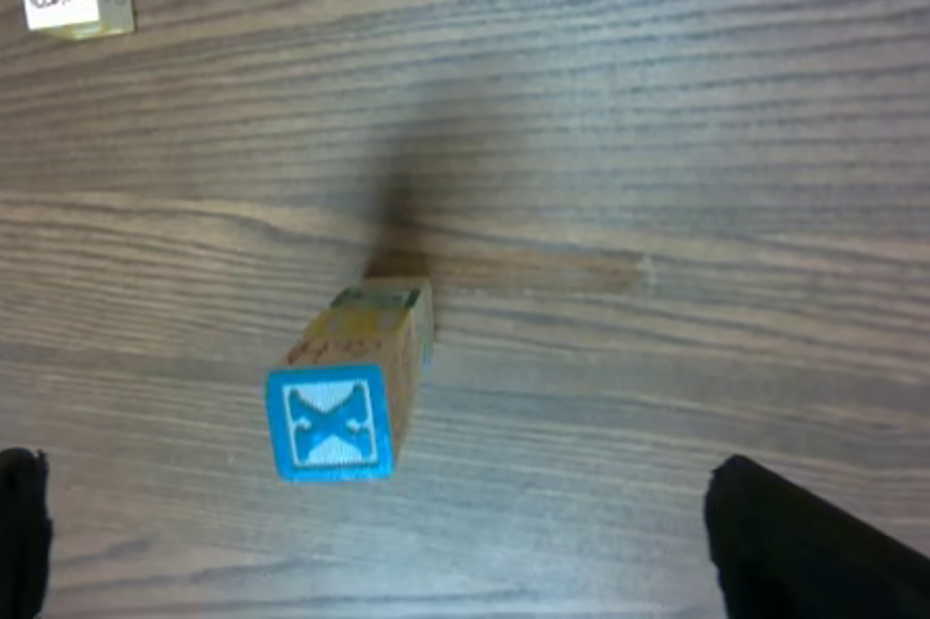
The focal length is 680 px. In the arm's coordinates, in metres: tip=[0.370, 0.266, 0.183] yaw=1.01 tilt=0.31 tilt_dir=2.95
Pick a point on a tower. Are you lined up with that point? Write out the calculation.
Tower: at (347, 391)
Going straight down, the gripper lands at: (451, 261)
Gap right in the picture ≈ -0.020 m
Gap up in the picture ≈ -0.011 m
Picture right, in the arm's axes = (cos(yaw), sin(yaw)) = (cos(1.01), sin(1.01)) = (0.532, 0.847)
Picture up, in the arm's axes = (-sin(yaw), cos(yaw)) = (-0.847, 0.532)
Move = gap right × picture right + gap up × picture up = -0.020 × (0.532, 0.847) + (-0.011) × (-0.847, 0.532) = (-0.001, -0.023) m
Goal = tip + move = (0.370, 0.266) + (-0.001, -0.023) = (0.369, 0.243) m
Length of the move = √((-0.001)² + (-0.023)²) = 0.023 m
Lined up (within 0.02 m)? 0.023 ≥ 0.02, so no
